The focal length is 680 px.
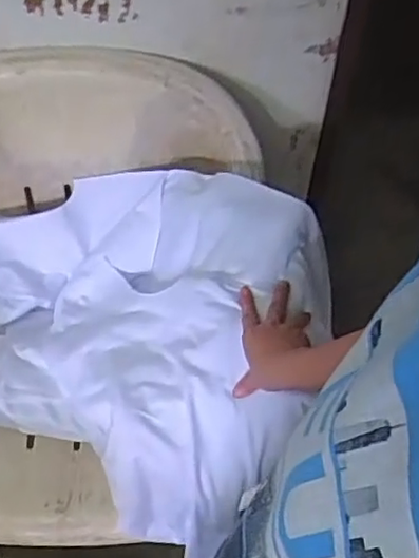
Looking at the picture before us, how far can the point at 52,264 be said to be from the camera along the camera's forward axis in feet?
3.316

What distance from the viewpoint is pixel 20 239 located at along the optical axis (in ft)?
3.254

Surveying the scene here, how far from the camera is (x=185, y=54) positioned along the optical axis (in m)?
0.916

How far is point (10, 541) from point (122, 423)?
10.14 inches

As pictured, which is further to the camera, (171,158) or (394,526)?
(171,158)

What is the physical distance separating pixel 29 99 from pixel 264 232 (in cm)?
35.7

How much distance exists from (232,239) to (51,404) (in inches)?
13.47

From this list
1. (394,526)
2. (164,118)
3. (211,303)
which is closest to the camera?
(394,526)

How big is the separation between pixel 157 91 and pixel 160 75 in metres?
0.020

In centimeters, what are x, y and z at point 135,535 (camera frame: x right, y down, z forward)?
(-10.1, 35.2, 90.4)

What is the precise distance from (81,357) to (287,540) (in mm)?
646

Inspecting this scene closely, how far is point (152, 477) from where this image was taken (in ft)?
2.767

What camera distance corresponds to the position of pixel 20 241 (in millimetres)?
993

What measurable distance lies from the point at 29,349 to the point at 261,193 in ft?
1.304

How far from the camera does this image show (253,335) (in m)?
0.748

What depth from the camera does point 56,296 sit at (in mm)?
1011

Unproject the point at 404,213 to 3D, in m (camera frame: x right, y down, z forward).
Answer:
(0.478, -0.157, 1.755)

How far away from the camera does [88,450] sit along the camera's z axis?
37.65 inches

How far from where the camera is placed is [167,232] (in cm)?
92.2

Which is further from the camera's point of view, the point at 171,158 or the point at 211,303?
the point at 171,158

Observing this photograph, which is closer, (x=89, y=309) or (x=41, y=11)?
(x=41, y=11)

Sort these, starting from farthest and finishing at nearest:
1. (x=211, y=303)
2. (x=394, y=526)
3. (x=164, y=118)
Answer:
(x=164, y=118) > (x=211, y=303) > (x=394, y=526)

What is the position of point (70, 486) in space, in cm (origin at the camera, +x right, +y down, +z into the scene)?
(-19.6, 29.2, 92.6)
